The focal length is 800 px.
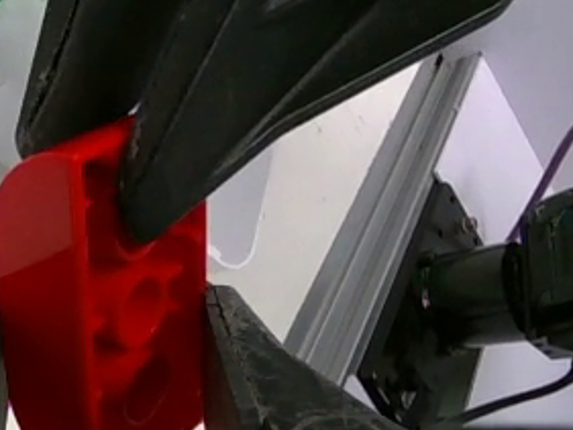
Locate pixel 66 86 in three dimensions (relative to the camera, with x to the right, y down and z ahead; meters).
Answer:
(-0.032, -0.019, 0.115)

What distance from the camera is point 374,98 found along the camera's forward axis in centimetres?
57.7

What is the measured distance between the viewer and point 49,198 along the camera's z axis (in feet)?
0.349

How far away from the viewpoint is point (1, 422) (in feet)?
0.432

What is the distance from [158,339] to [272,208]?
0.320 metres

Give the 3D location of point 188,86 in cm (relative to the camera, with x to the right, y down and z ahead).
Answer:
(-1.3, -1.7, 10.6)

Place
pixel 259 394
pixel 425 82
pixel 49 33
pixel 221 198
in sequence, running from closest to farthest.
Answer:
1. pixel 259 394
2. pixel 49 33
3. pixel 221 198
4. pixel 425 82

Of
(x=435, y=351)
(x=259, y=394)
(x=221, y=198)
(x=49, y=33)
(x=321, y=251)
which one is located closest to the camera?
(x=259, y=394)

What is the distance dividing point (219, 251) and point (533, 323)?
8.45 inches

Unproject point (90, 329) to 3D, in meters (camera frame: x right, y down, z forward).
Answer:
(-0.028, 0.017, 0.114)

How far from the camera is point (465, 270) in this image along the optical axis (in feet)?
1.724

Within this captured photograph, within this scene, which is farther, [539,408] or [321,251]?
[539,408]

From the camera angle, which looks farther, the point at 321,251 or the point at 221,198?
the point at 321,251

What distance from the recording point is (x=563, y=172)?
80.2 centimetres

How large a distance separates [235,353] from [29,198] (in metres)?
0.036

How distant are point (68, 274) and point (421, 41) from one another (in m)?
0.071

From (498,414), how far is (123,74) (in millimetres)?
542

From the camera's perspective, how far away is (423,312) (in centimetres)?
53.6

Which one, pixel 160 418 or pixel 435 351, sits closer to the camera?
pixel 160 418

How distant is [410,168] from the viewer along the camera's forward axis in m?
0.596

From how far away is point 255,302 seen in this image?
41.6 cm

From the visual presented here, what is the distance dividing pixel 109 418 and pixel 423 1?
8.6cm

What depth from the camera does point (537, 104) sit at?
768mm
